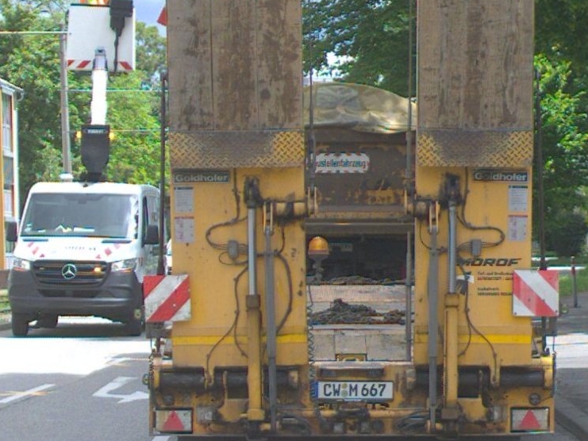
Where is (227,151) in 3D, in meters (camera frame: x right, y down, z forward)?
(-0.40, -0.41, 16.21)

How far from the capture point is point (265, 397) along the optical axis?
639 inches

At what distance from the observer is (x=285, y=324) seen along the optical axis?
16.4 m

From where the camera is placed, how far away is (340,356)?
1697 centimetres

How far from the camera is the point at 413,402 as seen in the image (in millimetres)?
16554

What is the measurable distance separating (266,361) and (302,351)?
227 mm

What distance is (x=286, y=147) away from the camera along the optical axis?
1624 cm

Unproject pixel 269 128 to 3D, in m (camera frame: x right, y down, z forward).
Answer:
(-0.15, -0.55, 16.26)

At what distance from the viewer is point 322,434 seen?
1650cm

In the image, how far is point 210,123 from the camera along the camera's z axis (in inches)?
640

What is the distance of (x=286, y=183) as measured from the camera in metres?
16.4

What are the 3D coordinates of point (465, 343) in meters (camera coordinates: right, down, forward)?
(1.03, 0.74, 16.31)

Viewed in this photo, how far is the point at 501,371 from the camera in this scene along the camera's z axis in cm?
1641
